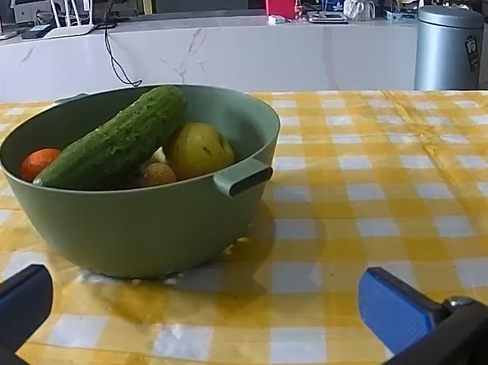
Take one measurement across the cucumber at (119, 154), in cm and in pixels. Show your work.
Physical size ~ 3.5 cm
Edge pixels: (100, 126), (131, 171)
Apparent size = sqrt((131 - 100)**2 + (171 - 126)**2) = 55 px
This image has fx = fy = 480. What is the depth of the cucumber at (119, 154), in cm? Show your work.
Distance = focal length * physical size / apparent size = 480 * 3.5 / 55 = 30.5 cm
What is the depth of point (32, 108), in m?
0.638
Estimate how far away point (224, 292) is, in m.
0.277
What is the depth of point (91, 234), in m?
0.255
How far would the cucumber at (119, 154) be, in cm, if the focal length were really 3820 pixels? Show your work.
Distance = focal length * physical size / apparent size = 3820 * 3.5 / 55 = 243.1 cm
